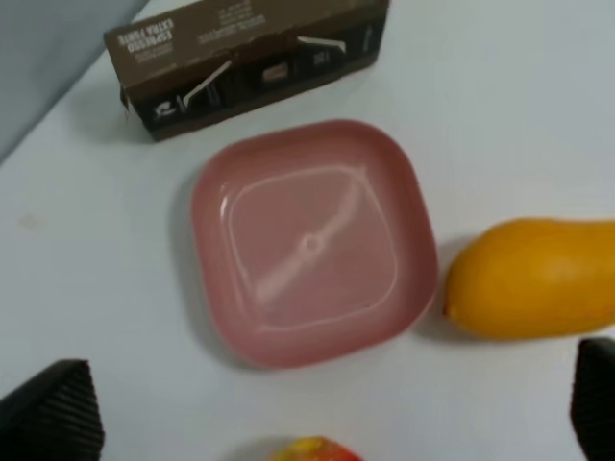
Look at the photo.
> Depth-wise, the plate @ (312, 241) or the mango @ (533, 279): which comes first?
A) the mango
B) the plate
A
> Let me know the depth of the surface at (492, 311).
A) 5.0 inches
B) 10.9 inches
B
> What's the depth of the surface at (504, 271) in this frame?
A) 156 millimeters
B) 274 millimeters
B
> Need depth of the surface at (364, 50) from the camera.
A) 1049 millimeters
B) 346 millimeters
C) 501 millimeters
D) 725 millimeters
B
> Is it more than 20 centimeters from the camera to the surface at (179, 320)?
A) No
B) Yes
B
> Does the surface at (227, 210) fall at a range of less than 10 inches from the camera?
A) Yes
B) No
B
